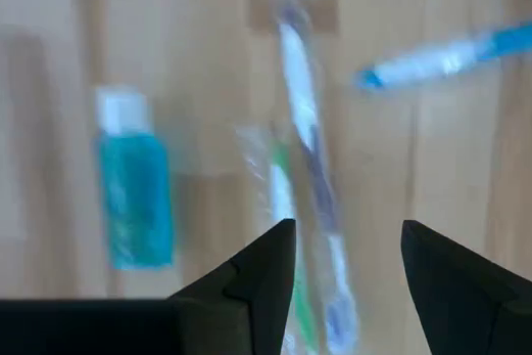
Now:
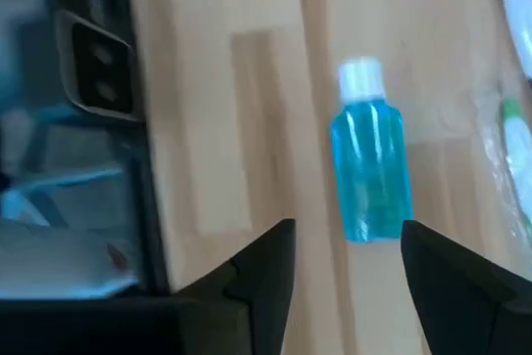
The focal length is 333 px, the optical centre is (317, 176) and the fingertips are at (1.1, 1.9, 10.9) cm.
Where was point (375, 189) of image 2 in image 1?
[137, 222]
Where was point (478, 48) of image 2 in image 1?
[258, 87]
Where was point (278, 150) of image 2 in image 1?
[50, 162]
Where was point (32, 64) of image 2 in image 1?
out of view
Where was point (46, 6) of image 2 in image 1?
out of view
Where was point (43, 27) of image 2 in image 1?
out of view
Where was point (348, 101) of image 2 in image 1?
[111, 134]
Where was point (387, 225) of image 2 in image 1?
[153, 254]
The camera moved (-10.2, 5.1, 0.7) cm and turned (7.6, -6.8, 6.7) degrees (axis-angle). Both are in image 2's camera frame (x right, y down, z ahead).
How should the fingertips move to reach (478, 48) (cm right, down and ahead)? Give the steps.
Same point in image 1: (258, 87)
Lens distortion: small
Corrected for the turn = (258, 87) rotated by (-7.6, 6.8, -6.7) degrees = (292, 139)
Shift in x = 292 − 478 = -186 px
Pixels from centre = 292 − 317 = -25 px
Depth = (focal length × move right − pixels from centre × move ahead) / shift = (333 × (-10.2) − (-25) × 0.7) / (-186) = (-3396.6 − (-17.5)) / (-186) = -3379.1 / (-186) = 18.2 cm
Right of the camera = (x − centre x) × depth / focal length = (478 − 317) × 18.2 / 333 = 8.8 cm
Down from the camera = (y − centre y) × depth / focal length = (48 − 176) × 18.2 / 333 = -7.0 cm
From the fingertips = (right, down, depth) − fingertips = (8.8, -7.0, 18.2) − (1.1, 1.9, 10.9) = (7.7, -8.9, 7.3) cm
Would the fingertips close on that exact spot? no
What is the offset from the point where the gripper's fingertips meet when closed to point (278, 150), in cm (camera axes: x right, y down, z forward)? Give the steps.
Same point in image 1: (50, 162)
Lens distortion: small
Corrected for the turn = (50, 162) rotated by (-7.6, 6.8, -6.7) degrees = (110, 232)
Shift in x = 110 − 278 = -168 px
Pixels from centre = 110 − 317 = -207 px
Depth = (focal length × move right − pixels from centre × move ahead) / shift = (333 × (-10.2) − (-207) × 0.7) / (-168) = (-3396.6 − (-144.9)) / (-168) = -3251.7 / (-168) = 19.4 cm
Right of the camera = (x − centre x) × depth / focal length = (278 − 317) × 19.4 / 333 = -2.3 cm
Down from the camera = (y − centre y) × depth / focal length = (150 − 176) × 19.4 / 333 = -1.5 cm
From the fingertips = (right, down, depth) − fingertips = (-2.3, -1.5, 19.4) − (1.1, 1.9, 10.9) = (-3.4, -3.4, 8.5) cm
Would the fingertips close on that exact spot? no
